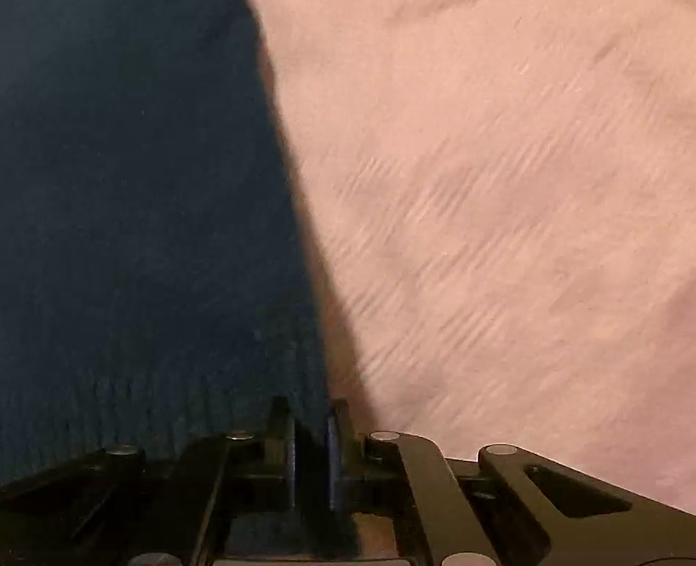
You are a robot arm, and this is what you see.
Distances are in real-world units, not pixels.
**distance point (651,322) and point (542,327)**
3.8 cm

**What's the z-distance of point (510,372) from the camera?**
16.8 cm

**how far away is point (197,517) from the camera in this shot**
6.7 cm

